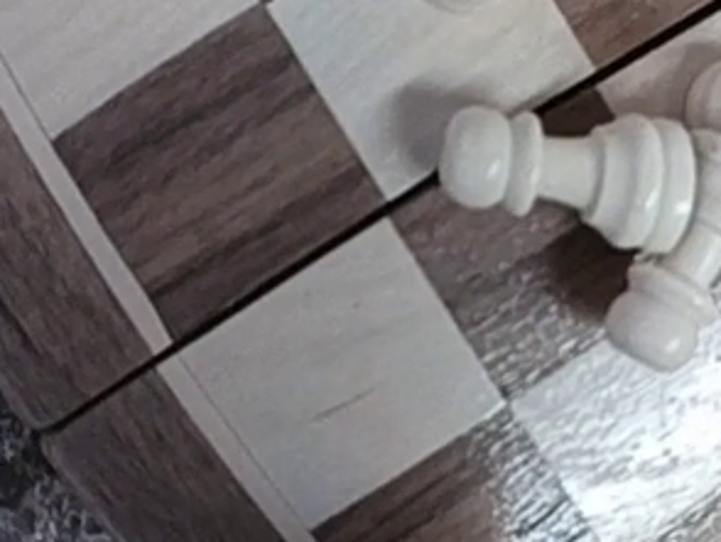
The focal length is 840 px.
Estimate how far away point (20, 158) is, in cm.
9.2
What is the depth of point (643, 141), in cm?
9.1
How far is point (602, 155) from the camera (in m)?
0.092
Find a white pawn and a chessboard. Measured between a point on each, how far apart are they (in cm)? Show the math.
White pawn: at (626, 175), depth: about 9.1 cm
Chessboard: at (376, 445), depth: about 10.4 cm
Difference across the image: about 4.3 cm
Depth difference = 10.4 - 9.1 = 1.3 cm
Straight-line distance = sqrt(difference across the image^2 + depth difference^2) = sqrt(4.3^2 + 1.3^2) = 4.5 cm
